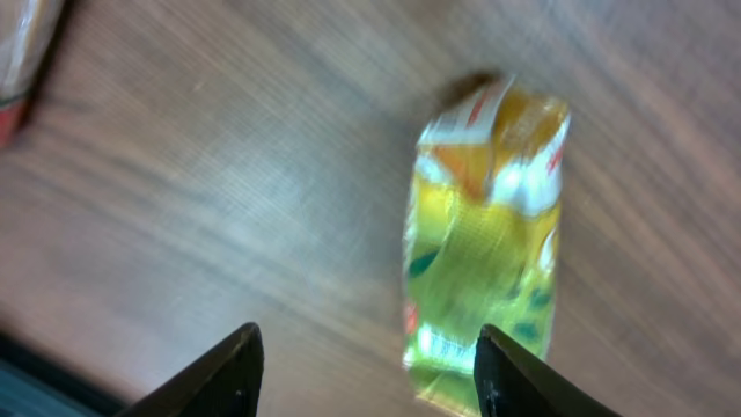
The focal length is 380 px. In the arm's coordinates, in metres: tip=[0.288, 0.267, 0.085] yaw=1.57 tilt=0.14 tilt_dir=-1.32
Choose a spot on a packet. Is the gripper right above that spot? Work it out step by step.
Packet: at (27, 46)
Where the gripper would land: (394, 196)
Offset right in the picture ~ -0.149 m
Offset up in the picture ~ 0.063 m
Picture right, in the arm's axes = (cos(yaw), sin(yaw)) = (cos(1.57), sin(1.57)) = (0.001, 1.000)
Picture up, in the arm's axes = (-sin(yaw), cos(yaw)) = (-1.000, 0.001)
Move = offset right * picture right + offset up * picture up = -0.149 * (0.001, 1.000) + 0.063 * (-1.000, 0.001) = (-0.063, -0.149) m
New position = tip + move = (0.288, 0.267) + (-0.063, -0.149) = (0.225, 0.118) m
Distance to move = sqrt((-0.063)**2 + (-0.149)**2) = 0.162 m
Lined up (within 0.02 m)? 0.162 >= 0.02, so no
